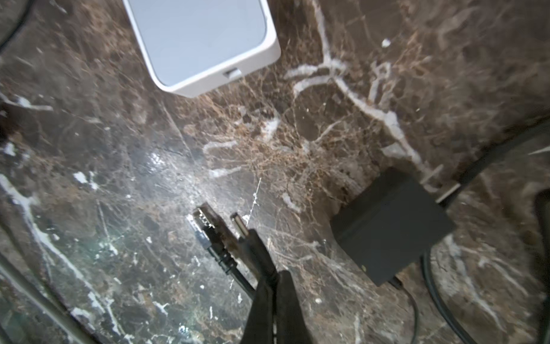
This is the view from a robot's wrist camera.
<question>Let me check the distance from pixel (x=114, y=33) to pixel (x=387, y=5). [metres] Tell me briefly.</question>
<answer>The distance of pixel (x=114, y=33) from pixel (x=387, y=5) is about 0.165 m.</answer>
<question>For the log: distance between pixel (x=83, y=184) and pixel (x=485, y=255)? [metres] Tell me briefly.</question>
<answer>Between pixel (x=83, y=184) and pixel (x=485, y=255), the distance is 0.275 m.</answer>
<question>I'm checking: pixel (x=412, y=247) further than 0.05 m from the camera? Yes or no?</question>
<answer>yes</answer>
